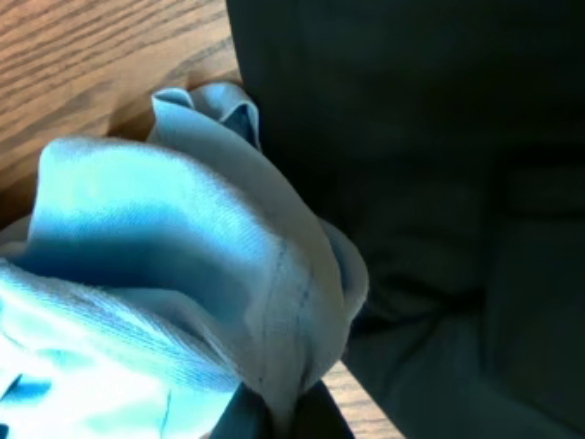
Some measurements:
<question>Let me know whether pixel x=245, y=429 is farther from the camera than 1.4 in. Reply YES or NO.</question>
<answer>YES</answer>
<question>i need the depth for pixel x=218, y=121
(in inches) Tell me briefly.</question>
<answer>Depth: 7.1 in.</answer>
<question>Give me the direct distance from pixel x=382, y=232 to pixel x=218, y=121. (in inches) Answer in a sentence.</question>
<answer>It comes to 2.6 in.</answer>
